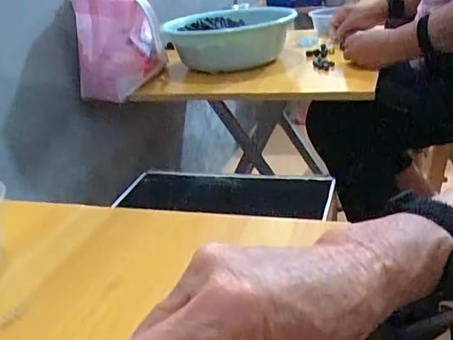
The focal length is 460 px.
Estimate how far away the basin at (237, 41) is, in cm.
105.8
